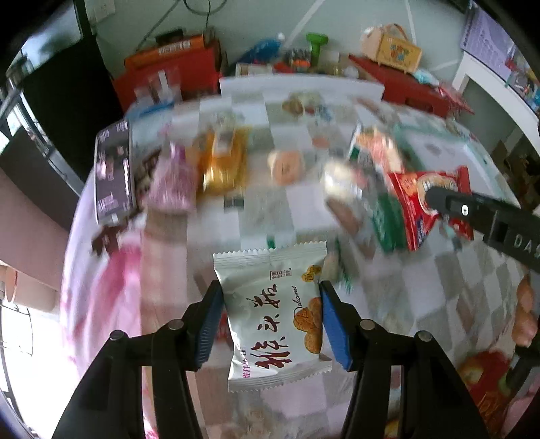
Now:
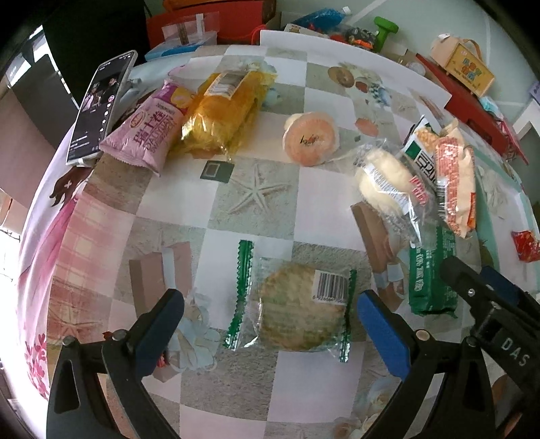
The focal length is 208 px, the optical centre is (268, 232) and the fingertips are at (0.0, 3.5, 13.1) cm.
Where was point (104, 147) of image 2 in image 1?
[147, 202]
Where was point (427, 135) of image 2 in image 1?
[362, 137]
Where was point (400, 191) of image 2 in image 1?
[349, 184]
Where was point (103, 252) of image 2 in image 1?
[171, 274]
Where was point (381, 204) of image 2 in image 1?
[341, 196]
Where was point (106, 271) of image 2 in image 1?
[177, 287]
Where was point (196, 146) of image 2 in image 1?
[214, 188]
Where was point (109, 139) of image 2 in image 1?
[151, 196]
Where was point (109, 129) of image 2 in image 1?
[133, 187]
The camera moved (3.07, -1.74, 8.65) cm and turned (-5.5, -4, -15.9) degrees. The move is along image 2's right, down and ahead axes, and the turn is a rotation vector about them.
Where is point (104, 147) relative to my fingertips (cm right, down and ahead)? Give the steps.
In image 1: (147, 202)
Lens distortion: too large to triangulate
Estimated depth ≈ 12.1 cm
Right of the camera ≈ -13.6 cm
Down from the camera ≈ -7.1 cm
Offset = (right, down, depth) - fingertips = (-13.6, -7.1, 12.1) - (0.0, 3.5, 13.1) = (-13.6, -10.6, -1.0) cm
If I closed now, would that point be between the fingertips? no
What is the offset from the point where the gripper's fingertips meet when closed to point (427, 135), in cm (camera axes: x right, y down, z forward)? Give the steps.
In image 1: (362, 137)
Lens distortion: too large to triangulate
Estimated depth ≈ 14.2 cm
Right of the camera ≈ 15.4 cm
Down from the camera ≈ -9.4 cm
Offset = (right, down, depth) - fingertips = (15.4, -9.4, 14.2) - (0.0, 3.5, 13.1) = (15.4, -12.9, 1.1) cm
If I closed now, would that point be between the fingertips? no
